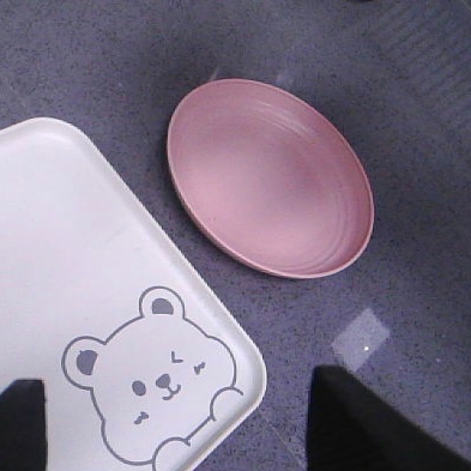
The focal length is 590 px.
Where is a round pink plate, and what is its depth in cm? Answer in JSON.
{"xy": [269, 179], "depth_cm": 53.2}
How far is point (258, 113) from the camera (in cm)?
55.3
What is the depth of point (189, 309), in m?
0.44
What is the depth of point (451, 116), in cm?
70.2
